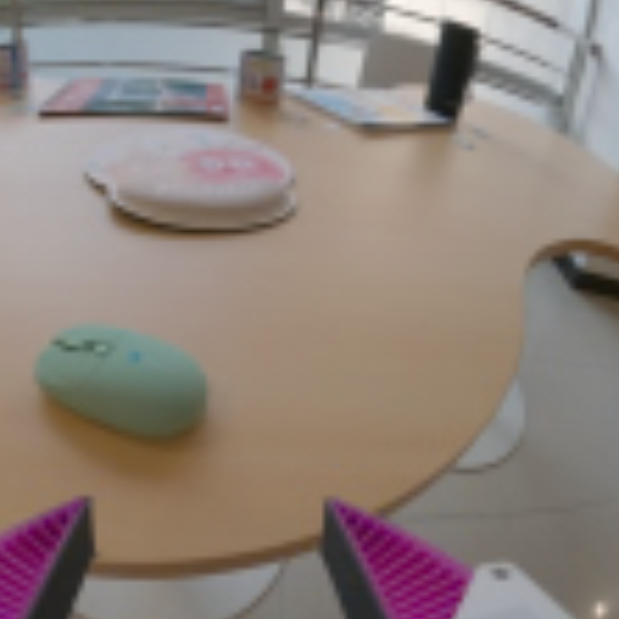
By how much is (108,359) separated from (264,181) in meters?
0.295

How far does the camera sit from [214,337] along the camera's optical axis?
318 millimetres

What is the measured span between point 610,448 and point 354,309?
4.963 ft

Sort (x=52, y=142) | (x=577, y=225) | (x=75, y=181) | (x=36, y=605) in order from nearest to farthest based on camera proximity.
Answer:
(x=36, y=605) → (x=75, y=181) → (x=52, y=142) → (x=577, y=225)

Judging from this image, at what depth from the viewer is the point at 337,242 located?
44.4cm

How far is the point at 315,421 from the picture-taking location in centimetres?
28.3

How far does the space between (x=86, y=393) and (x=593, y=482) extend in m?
1.528

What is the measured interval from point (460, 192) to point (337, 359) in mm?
388

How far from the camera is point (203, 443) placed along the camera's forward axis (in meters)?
0.253

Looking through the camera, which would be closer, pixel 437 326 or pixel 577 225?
pixel 437 326

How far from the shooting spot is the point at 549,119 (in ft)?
7.219

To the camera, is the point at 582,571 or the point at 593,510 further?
the point at 593,510

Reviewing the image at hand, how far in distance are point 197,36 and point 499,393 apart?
2.039m

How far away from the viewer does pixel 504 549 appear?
103.5cm

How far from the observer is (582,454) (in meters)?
1.336

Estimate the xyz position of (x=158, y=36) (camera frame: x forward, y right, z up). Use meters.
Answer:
(1.820, -0.595, 1.207)

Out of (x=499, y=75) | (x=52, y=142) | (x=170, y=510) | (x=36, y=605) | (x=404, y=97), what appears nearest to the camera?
(x=36, y=605)

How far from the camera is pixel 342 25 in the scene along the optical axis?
1869 mm

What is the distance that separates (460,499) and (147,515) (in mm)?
1093

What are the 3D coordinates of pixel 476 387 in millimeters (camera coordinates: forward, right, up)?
(336, 123, -54)

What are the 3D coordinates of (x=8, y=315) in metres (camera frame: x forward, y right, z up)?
(0.289, -0.204, -0.002)

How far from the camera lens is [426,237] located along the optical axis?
19.38 inches

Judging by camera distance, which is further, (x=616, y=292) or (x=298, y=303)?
(x=616, y=292)
